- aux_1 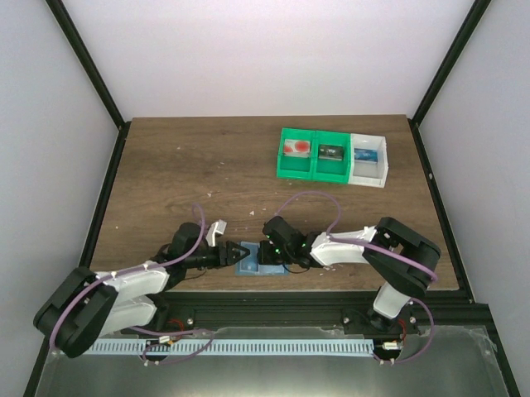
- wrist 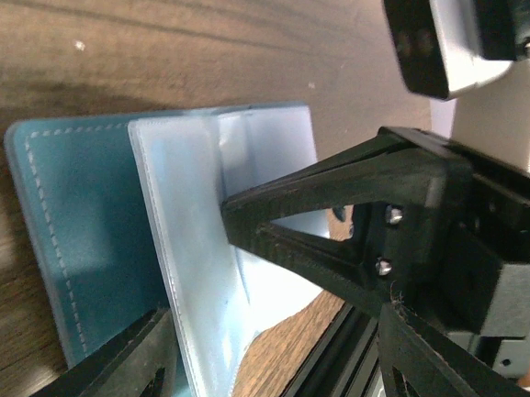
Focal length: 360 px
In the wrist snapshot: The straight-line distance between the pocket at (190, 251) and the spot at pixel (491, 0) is 11.4 cm.
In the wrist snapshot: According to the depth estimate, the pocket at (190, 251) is 11.2 cm from the camera.
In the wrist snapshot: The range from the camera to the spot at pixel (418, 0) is 11.2 cm.
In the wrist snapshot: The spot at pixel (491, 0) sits 9.9 cm from the camera.
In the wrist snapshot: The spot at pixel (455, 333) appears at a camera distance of 11.0 cm.
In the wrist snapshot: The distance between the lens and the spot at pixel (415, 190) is 11.4 cm.
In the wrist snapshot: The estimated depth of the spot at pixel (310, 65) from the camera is 22.8 cm.
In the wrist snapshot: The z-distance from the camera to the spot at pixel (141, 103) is 12.1 cm.
